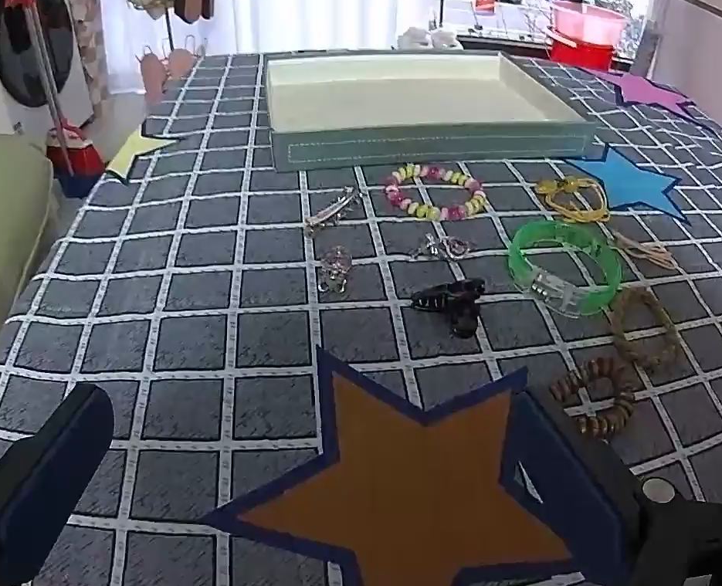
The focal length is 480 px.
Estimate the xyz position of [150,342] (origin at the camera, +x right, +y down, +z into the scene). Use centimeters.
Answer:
(-10.9, 2.7, 23.1)

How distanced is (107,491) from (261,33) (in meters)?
2.035

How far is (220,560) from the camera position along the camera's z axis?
6.15 inches

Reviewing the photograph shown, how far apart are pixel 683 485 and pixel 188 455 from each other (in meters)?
0.230

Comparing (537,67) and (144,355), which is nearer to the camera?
(144,355)

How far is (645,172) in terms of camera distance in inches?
15.24

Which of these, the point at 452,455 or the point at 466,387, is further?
the point at 466,387

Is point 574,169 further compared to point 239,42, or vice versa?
point 239,42

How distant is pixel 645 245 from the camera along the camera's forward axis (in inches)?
12.00

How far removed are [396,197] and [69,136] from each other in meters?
1.256

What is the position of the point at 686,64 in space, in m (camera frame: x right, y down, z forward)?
(1.537, -0.982, 1.622)

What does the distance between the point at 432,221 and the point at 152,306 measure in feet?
0.611

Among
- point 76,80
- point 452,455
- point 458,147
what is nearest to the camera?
point 452,455

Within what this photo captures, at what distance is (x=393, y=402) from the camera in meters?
0.215

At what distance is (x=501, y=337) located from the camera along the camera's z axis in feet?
0.805

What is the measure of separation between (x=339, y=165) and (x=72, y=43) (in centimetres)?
177.6

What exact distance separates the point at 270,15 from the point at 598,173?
5.964 feet

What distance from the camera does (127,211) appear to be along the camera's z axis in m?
0.320

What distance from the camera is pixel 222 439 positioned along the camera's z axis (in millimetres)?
196

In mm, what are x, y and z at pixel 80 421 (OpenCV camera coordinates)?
(-57, 28, 84)

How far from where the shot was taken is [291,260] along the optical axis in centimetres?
28.3

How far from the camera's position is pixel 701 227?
32.7 centimetres

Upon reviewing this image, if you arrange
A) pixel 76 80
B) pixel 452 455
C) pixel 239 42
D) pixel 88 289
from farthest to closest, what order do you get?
pixel 239 42 > pixel 76 80 > pixel 88 289 > pixel 452 455
